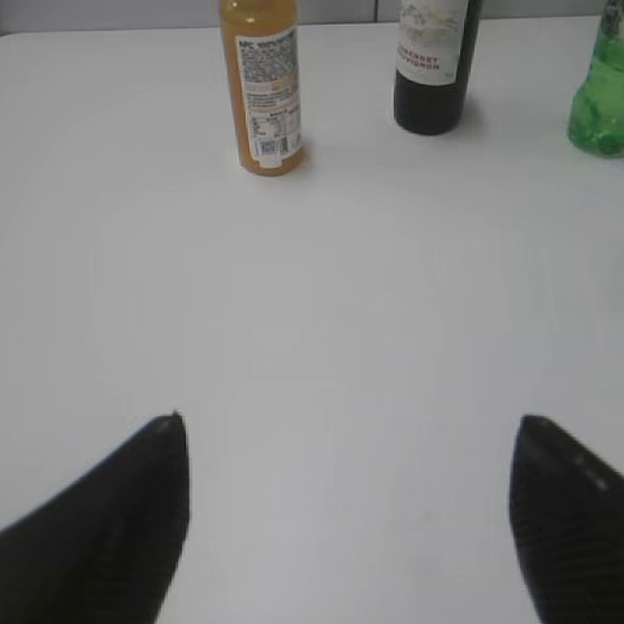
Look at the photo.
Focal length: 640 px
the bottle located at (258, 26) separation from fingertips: 343 millimetres
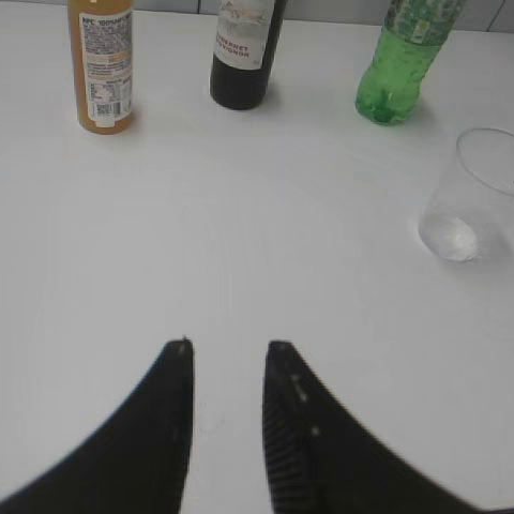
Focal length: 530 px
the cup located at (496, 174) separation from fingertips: 378 millimetres
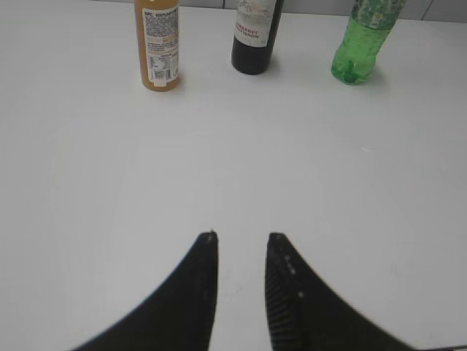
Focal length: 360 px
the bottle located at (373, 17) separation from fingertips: 450 millimetres
